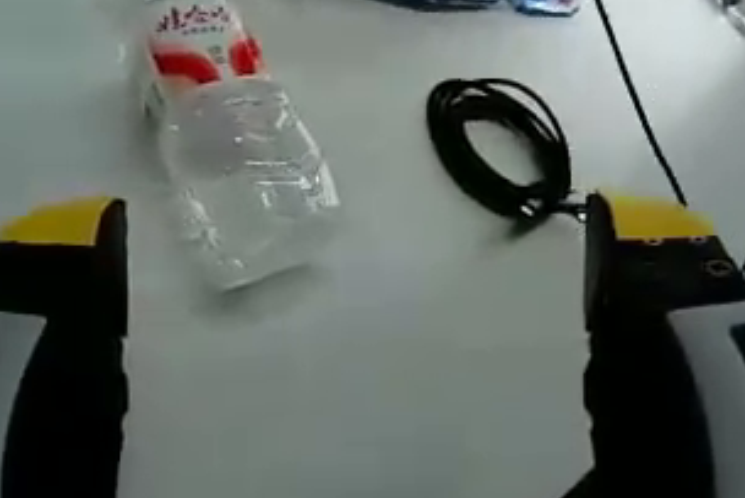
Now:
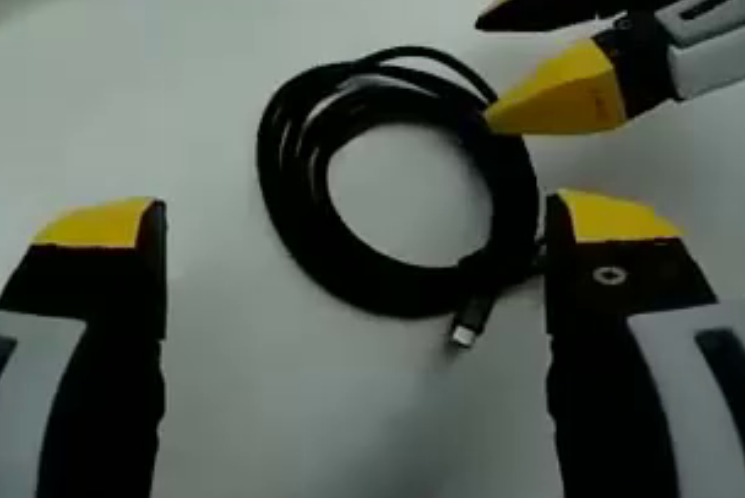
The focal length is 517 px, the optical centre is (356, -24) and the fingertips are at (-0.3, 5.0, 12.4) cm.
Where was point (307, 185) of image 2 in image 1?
[455, 127]
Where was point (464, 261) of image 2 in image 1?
[531, 185]
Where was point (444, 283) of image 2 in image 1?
[522, 193]
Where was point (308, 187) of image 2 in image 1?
[456, 128]
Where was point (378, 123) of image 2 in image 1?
[490, 119]
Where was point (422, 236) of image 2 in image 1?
[511, 169]
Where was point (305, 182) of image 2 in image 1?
[454, 125]
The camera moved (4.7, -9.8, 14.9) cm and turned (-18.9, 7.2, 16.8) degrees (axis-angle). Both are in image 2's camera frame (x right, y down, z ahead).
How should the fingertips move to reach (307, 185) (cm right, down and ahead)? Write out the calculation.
Match in image 1: (455, 127)
Lens distortion: small
With the camera's turn undone = (455, 127) rotated by (18.9, -7.2, -16.8) degrees = (400, -70)
Shift in y = -70 - 185 = -255 px
Pixels from centre = -70 - (-24) = -46 px
Depth = (focal length * move down - pixels from centre * move ahead) / shift = (517 * (-9.8) - (-46) * 14.9) / (-255) = (-5066.6 - (-685.4)) / (-255) = -4381.2 / (-255) = 17.2 cm
Right of the camera: about -1.7 cm
Down from the camera: about 7.4 cm
From the fingertips = (right, down, depth) - fingertips = (-1.7, 7.4, 17.2) - (-0.3, 5.0, 12.4) = (-1.4, 2.4, 4.8) cm
Would closing now pinch that exact spot? no
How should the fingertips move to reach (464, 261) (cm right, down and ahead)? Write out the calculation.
Match in image 1: (531, 185)
Lens distortion: significant, but it mostly cancels in the depth
With the camera's turn undone = (531, 185) rotated by (18.9, -7.2, -16.8) degrees = (478, -42)
Shift in y = -42 - 261 = -303 px
Pixels from centre = -42 - (-24) = -18 px
Depth = (focal length * move down - pixels from centre * move ahead) / shift = (517 * (-9.8) - (-18) * 14.9) / (-303) = (-5066.6 - (-268.2)) / (-303) = -4798.4 / (-303) = 15.8 cm
Right of the camera: about 3.8 cm
Down from the camera: about 9.9 cm
From the fingertips = (right, down, depth) - fingertips = (3.8, 9.9, 15.8) - (-0.3, 5.0, 12.4) = (4.1, 4.9, 3.4) cm
Would closing now pinch that exact spot? no
